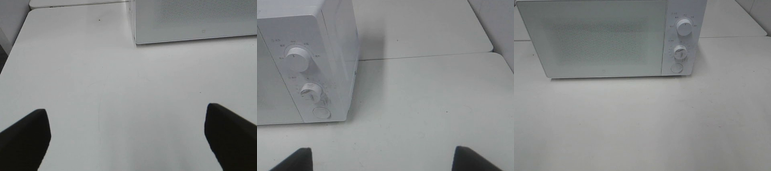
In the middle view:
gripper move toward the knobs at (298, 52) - Left: 12.5 cm, up: 1.2 cm, forward: 28.1 cm
